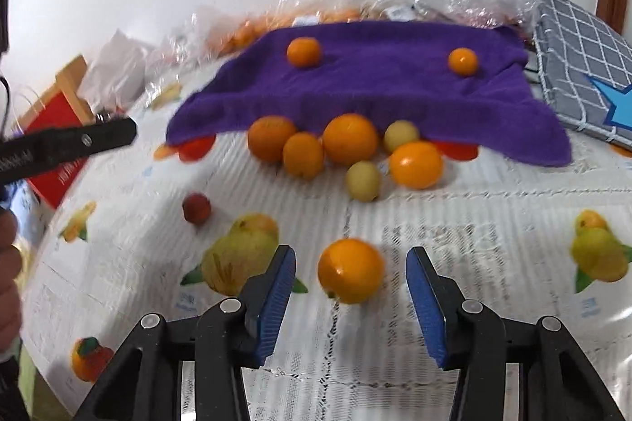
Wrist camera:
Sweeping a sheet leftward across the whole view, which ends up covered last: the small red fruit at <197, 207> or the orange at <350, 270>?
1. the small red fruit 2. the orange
1
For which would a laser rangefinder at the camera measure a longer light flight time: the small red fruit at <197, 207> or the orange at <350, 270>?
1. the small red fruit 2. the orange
1
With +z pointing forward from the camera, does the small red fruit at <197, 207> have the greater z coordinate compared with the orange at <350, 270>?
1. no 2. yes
2
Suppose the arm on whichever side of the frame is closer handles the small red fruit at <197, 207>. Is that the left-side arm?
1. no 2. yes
2
